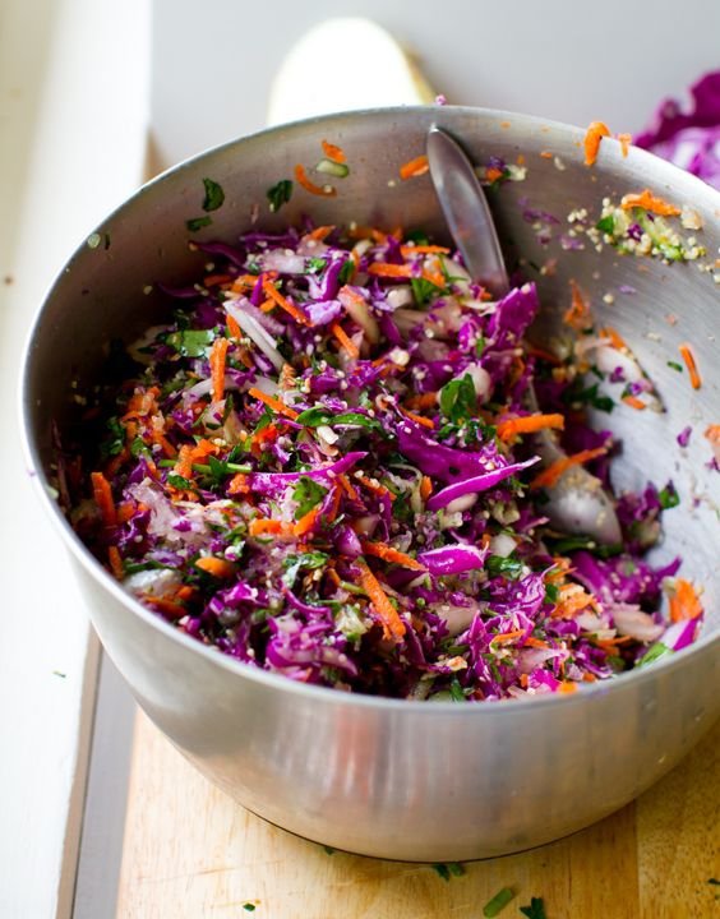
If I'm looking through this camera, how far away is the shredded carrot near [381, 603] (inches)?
20.1 in
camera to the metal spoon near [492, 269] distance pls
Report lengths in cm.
61.2 cm
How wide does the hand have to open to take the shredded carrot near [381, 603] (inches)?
0.2 in
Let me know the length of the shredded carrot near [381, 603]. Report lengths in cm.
2.6 cm
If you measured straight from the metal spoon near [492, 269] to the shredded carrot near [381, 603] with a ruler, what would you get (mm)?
154 mm
